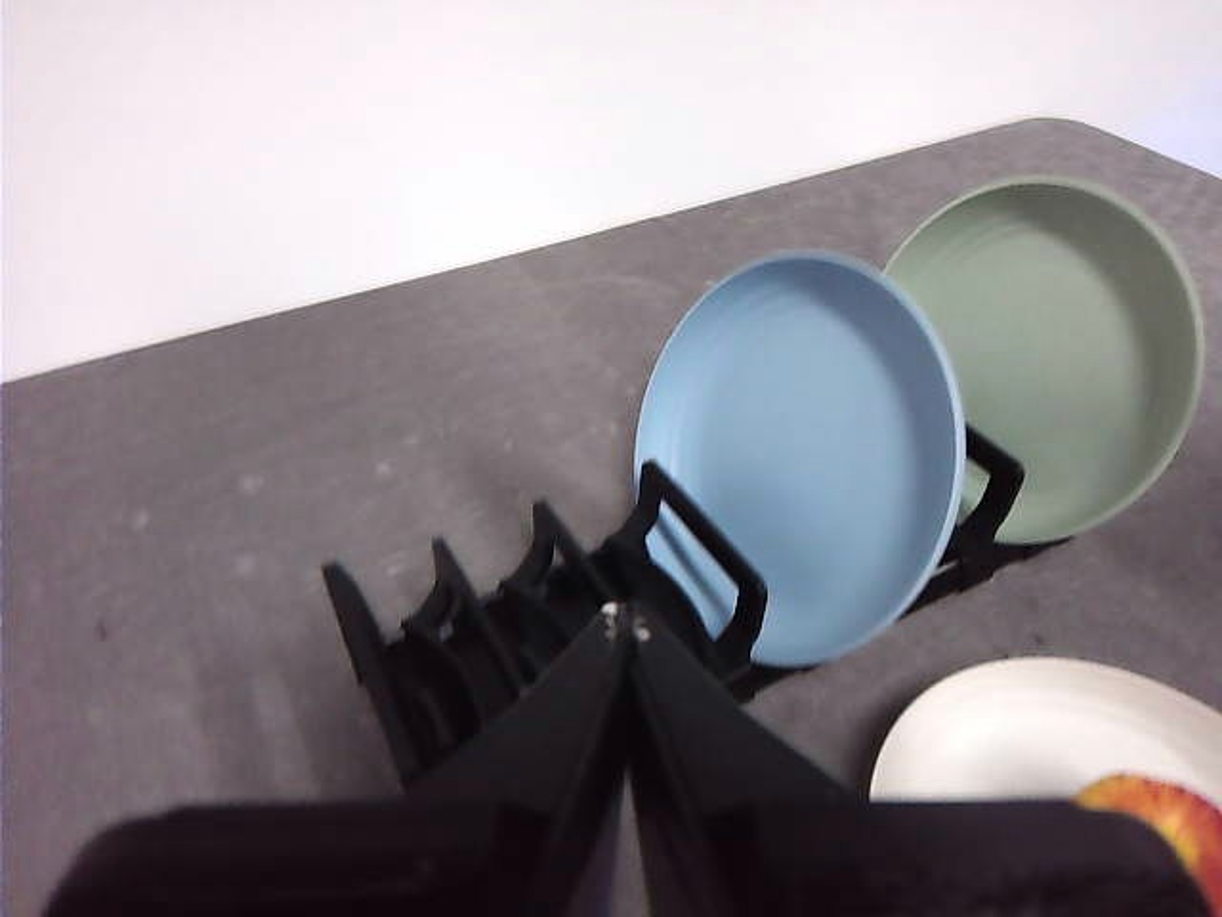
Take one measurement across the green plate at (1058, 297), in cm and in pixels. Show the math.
True size ~ 18.8 cm
Edge pixels: (999, 185), (1134, 499)
Apparent size = sqrt((1134 - 999)**2 + (499 - 185)**2) = 342 px
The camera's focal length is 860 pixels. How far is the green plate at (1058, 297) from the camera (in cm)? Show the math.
Depth = focal length * true size / apparent size = 860 * 18.8 / 342 = 47.3 cm
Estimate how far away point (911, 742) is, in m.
0.401
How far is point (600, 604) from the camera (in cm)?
44.1
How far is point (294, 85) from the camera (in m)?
0.636
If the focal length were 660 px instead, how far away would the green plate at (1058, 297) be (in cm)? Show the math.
Depth = focal length * true size / apparent size = 660 * 18.8 / 342 = 36.3 cm
